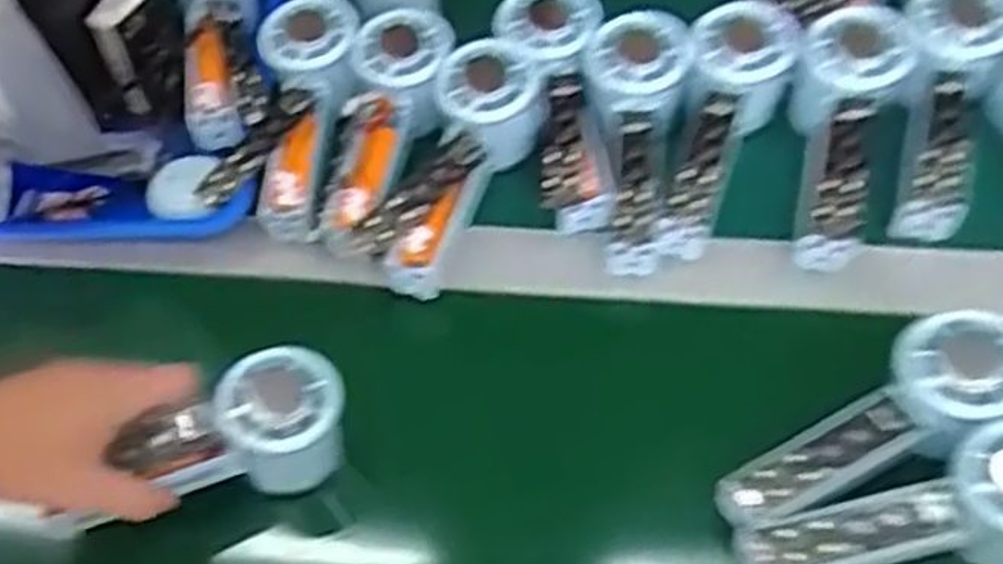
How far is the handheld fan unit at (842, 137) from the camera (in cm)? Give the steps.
Edge pixels: (870, 6), (810, 271)
Real span ≈ 15.4 cm
Span in the image = sqrt((870 - 810)^2 + (271 - 6)^2) = 272 px
Focal length ≈ 1030 px
Depth = focal length * real span / span in the image = 1030 * 15.4 / 272 = 58.3 cm
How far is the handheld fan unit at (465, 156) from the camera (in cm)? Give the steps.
Edge pixels: (521, 45), (392, 288)
Real span ≈ 16.1 cm
Span in the image = sqrt((521 - 392)^2 + (288 - 45)^2) = 275 px
Depth = focal length * real span / span in the image = 1030 * 16.1 / 275 = 60.3 cm
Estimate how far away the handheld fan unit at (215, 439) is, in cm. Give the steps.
Edge pixels: (107, 454), (342, 454)
Real span ≈ 11.9 cm
Span in the image = 342 - 107 = 235 px
Depth = focal length * real span / span in the image = 1030 * 11.9 / 235 = 52.2 cm
